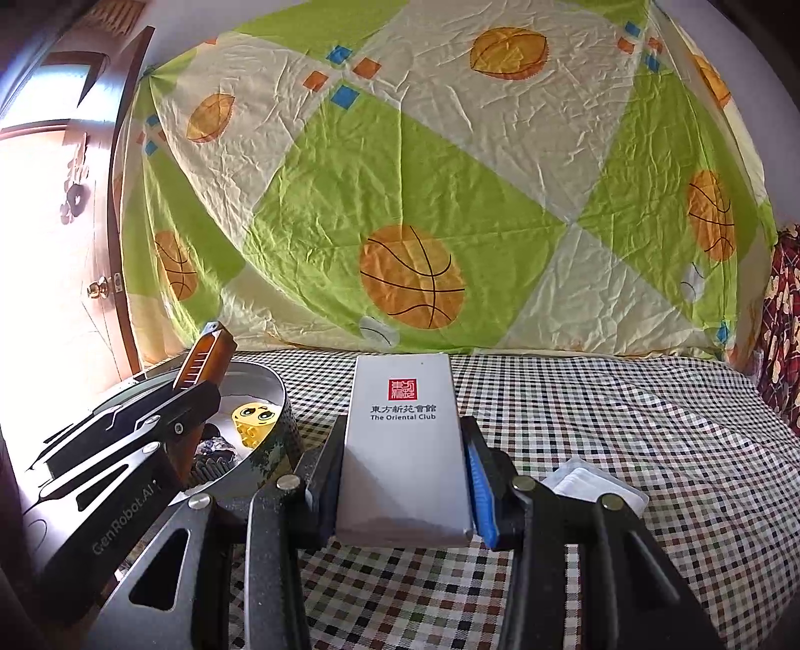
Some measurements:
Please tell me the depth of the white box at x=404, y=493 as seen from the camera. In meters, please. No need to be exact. 0.09 meters
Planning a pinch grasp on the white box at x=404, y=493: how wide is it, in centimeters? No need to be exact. 4 centimeters
